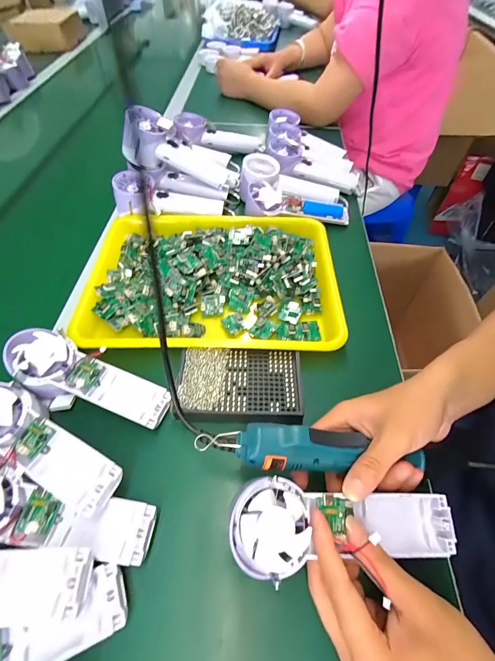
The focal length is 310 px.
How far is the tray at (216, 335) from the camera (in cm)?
43.6
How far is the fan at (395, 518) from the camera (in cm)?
23.8
